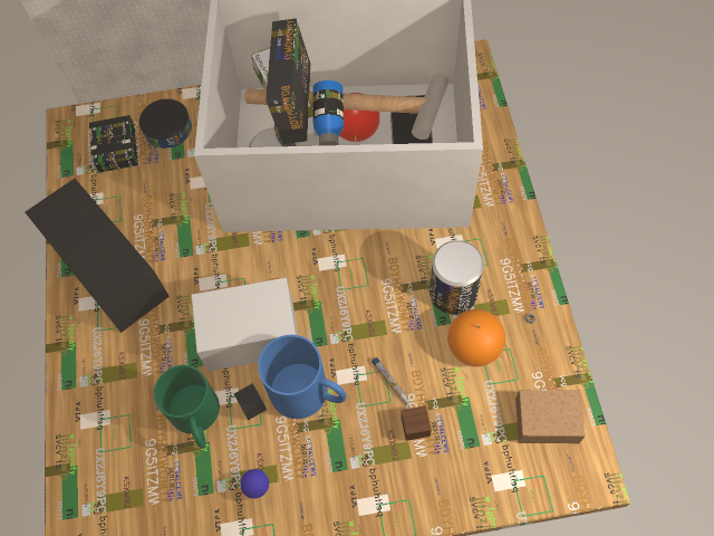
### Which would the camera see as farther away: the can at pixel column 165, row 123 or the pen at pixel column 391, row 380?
can

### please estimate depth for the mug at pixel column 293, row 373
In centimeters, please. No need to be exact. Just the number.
122

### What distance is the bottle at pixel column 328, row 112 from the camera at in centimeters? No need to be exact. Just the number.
123

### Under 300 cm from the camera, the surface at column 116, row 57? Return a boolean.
true

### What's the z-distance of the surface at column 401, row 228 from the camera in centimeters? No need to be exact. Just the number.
133

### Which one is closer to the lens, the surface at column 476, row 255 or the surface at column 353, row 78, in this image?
surface at column 476, row 255

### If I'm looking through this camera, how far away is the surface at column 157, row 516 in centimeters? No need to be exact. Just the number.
114

